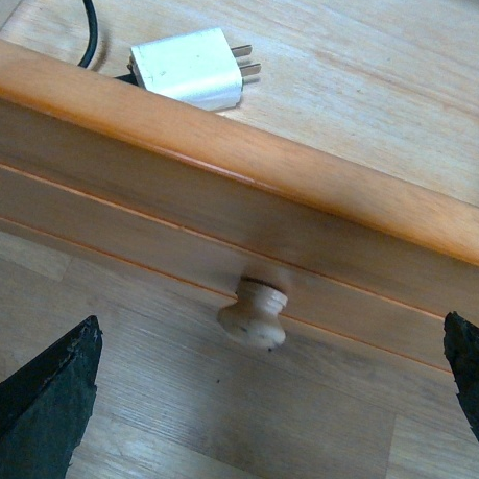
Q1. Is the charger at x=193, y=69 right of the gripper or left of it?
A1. left

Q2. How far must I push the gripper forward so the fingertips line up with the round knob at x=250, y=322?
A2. ~28 mm

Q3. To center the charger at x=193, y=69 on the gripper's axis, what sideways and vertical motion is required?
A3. left 26 mm, up 40 mm

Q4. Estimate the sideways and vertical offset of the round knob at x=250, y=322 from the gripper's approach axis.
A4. left 2 mm, down 24 mm

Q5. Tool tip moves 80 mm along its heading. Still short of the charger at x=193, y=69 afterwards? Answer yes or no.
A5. yes

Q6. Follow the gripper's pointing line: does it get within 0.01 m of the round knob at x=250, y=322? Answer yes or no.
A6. no

